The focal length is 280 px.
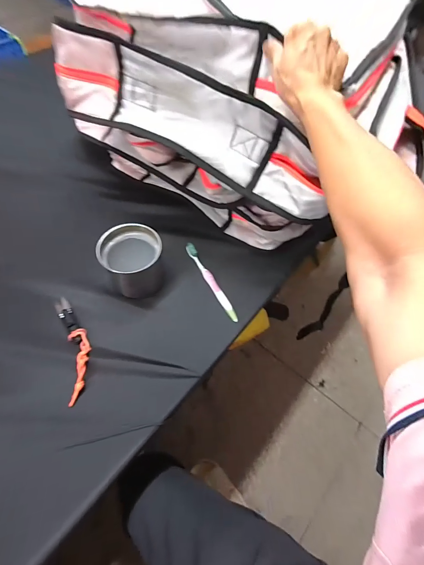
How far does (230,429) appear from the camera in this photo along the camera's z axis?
109.5 centimetres

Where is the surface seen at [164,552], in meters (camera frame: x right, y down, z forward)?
(-0.070, 0.394, 0.415)

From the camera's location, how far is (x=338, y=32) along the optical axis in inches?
18.08

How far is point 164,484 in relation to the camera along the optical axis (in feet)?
1.472

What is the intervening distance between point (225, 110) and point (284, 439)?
42.31 inches

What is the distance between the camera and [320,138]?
0.963 ft

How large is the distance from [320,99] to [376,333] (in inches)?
9.86

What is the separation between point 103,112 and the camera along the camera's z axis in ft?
1.473

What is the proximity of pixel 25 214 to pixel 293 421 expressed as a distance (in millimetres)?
1119

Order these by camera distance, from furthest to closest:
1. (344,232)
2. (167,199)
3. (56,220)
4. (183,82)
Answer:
1. (56,220)
2. (167,199)
3. (183,82)
4. (344,232)

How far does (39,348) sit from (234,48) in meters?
0.788

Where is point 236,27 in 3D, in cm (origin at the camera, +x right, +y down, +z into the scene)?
(3.2, -33.9, 37.7)

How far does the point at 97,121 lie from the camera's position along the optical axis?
0.462 m

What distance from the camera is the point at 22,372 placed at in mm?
722

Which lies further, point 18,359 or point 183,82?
point 18,359

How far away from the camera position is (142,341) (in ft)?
1.788

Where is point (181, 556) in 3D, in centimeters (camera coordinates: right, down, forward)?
(-4.3, 39.3, 40.7)

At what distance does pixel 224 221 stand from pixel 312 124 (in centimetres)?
31.6

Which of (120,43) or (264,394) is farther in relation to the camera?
(264,394)

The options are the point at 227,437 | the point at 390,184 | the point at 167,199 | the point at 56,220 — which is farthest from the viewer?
the point at 227,437

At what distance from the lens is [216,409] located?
3.672 ft

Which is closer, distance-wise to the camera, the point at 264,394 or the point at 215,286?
the point at 215,286

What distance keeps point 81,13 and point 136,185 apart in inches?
11.72
